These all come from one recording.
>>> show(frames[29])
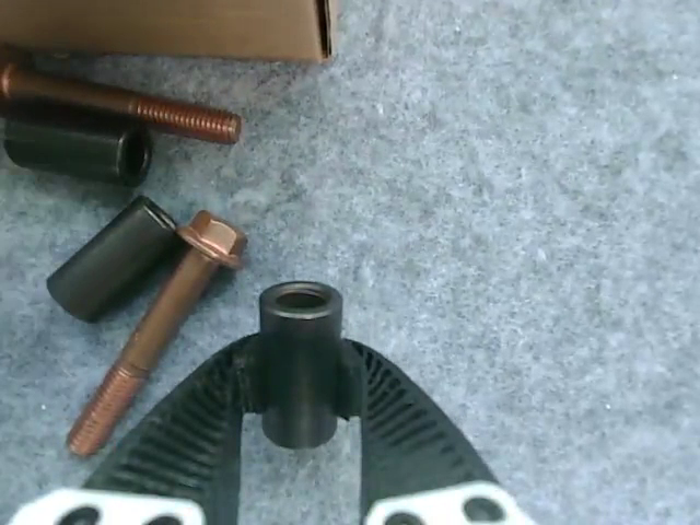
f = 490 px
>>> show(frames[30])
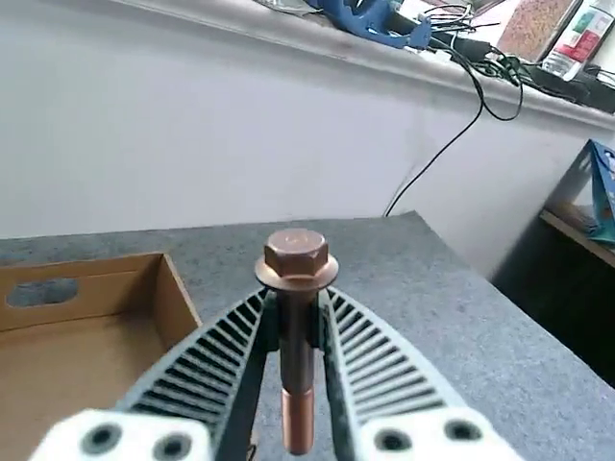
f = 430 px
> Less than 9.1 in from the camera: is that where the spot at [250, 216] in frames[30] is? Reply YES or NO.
NO
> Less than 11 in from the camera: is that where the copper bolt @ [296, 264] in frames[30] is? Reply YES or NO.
YES
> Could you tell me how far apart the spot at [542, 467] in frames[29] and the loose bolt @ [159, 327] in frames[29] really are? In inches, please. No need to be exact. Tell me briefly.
Roughly 4 in in a straight line.
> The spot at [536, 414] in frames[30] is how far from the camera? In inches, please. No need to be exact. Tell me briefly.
Depth: 18 in.
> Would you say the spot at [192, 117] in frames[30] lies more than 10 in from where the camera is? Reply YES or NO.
YES
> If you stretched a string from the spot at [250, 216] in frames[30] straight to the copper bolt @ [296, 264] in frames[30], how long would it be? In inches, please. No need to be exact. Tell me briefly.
roughly 19 in
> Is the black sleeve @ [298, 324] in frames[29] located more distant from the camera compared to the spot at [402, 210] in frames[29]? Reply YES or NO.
NO
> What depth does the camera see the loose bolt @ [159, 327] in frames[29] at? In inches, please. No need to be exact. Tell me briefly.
5 in.
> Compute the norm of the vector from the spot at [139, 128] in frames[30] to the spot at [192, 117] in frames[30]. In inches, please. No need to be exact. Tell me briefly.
The distance is about 2 in.
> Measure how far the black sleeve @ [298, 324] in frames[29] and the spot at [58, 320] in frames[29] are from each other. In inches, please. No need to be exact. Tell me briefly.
Approximately 3 in.
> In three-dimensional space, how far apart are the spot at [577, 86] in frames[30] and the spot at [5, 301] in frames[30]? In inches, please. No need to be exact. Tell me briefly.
The distance is about 38 in.
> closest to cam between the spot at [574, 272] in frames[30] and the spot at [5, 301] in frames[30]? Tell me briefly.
The spot at [5, 301] in frames[30] is nearer the lens.
